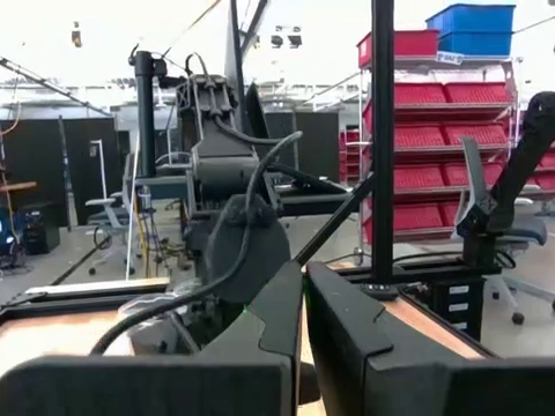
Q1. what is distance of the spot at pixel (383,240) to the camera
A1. Maybe 0.75 m.

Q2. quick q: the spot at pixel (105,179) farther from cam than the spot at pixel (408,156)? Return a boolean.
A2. true

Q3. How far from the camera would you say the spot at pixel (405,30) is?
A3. About 2.71 m.

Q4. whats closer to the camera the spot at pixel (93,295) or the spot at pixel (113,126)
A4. I'd say the spot at pixel (93,295).

